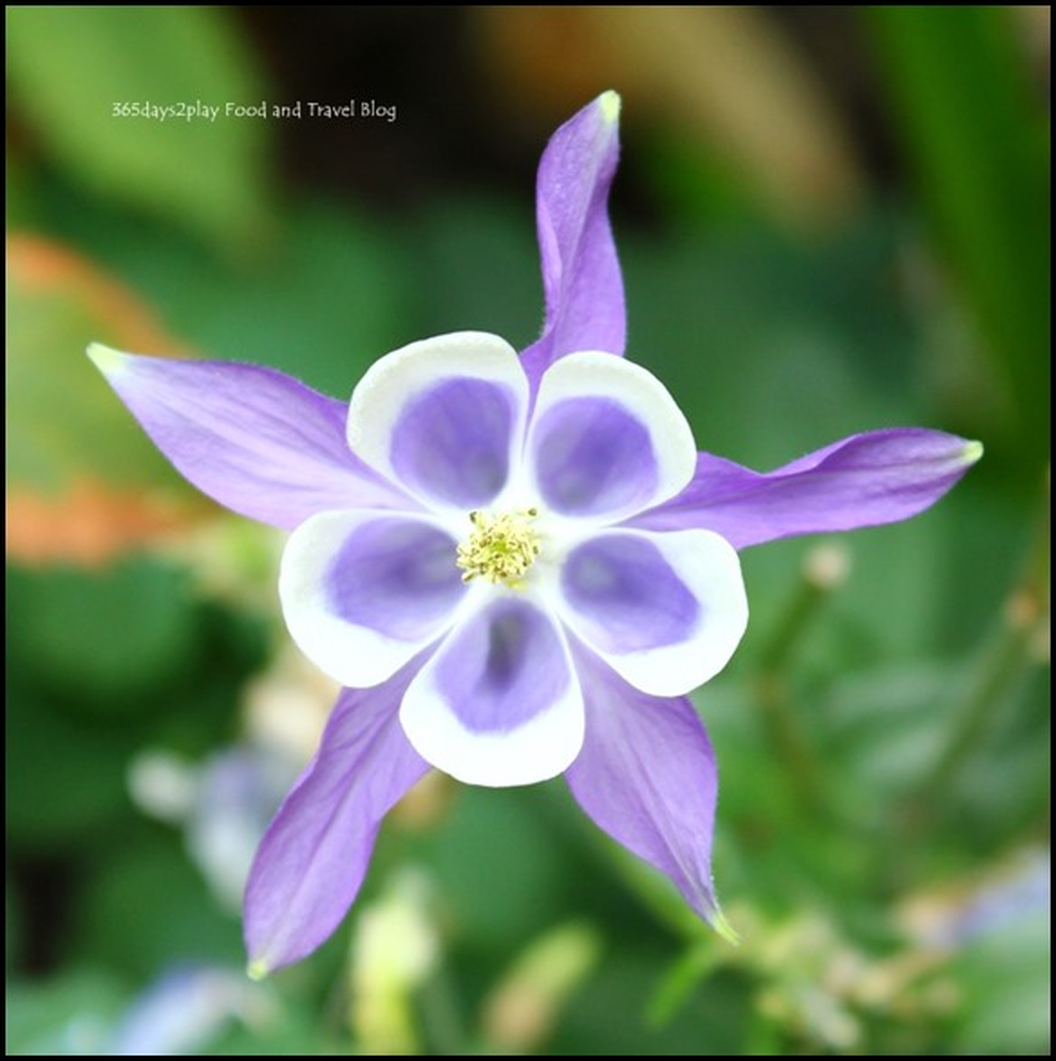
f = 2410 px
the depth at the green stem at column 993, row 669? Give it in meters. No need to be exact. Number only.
0.22
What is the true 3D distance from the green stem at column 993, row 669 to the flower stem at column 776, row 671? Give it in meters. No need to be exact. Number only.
0.02
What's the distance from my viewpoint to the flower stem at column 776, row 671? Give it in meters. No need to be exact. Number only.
0.22
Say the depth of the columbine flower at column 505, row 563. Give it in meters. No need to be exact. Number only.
0.19
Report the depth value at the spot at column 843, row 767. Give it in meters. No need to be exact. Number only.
0.25
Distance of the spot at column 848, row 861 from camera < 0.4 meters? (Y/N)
Y
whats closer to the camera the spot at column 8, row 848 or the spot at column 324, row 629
spot at column 324, row 629
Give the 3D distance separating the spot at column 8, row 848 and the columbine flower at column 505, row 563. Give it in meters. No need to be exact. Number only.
0.13
